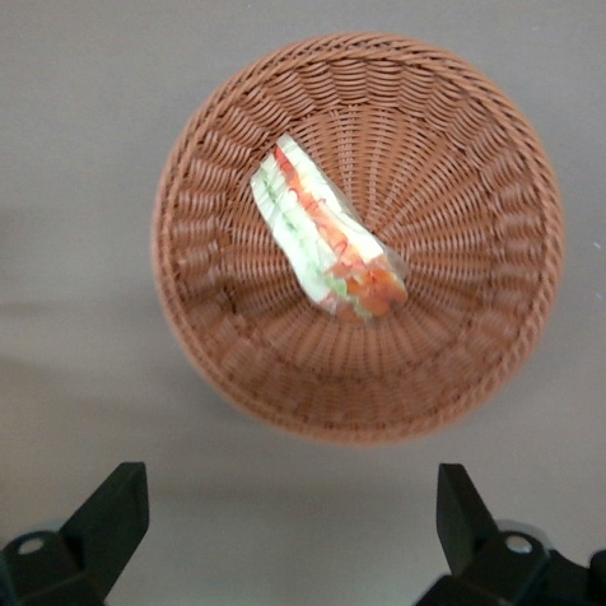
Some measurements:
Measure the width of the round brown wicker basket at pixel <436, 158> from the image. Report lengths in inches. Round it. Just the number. 11
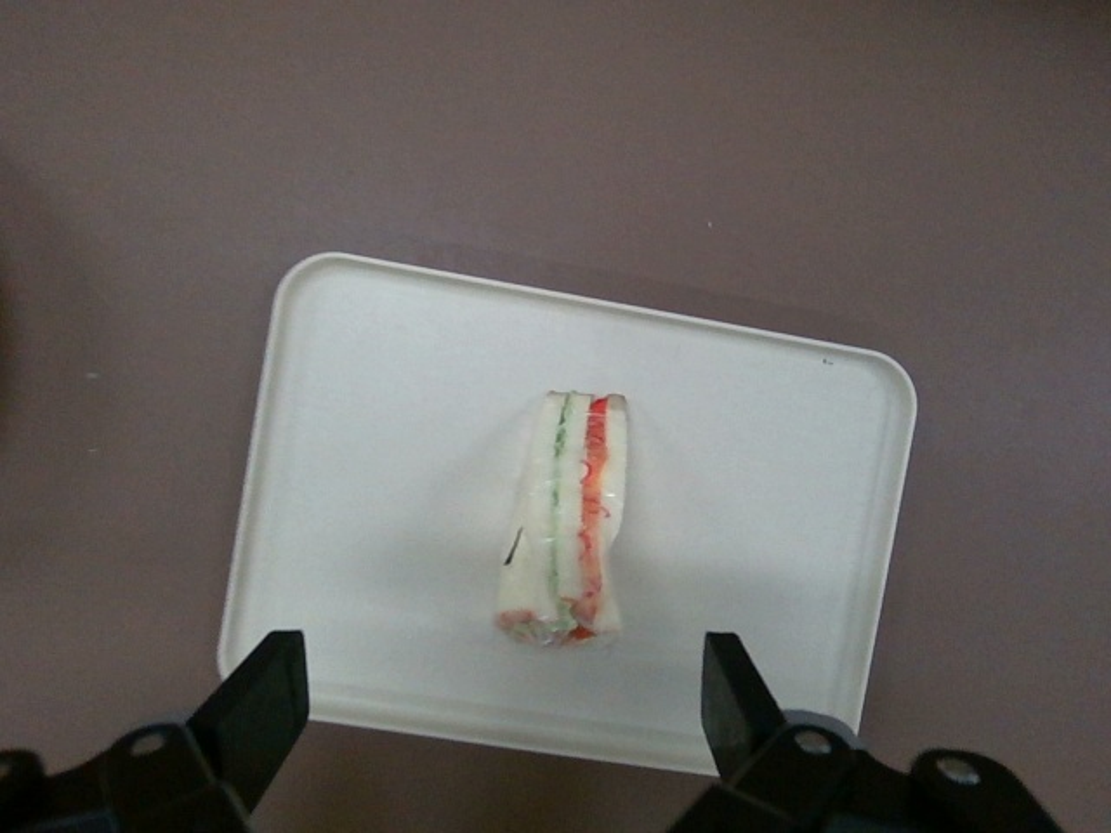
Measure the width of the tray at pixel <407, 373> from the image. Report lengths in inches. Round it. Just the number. 10
